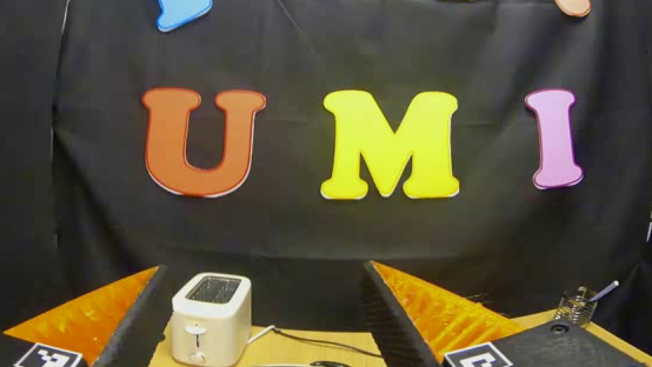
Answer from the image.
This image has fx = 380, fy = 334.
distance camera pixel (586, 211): 854 millimetres
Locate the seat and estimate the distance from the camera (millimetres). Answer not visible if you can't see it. not visible
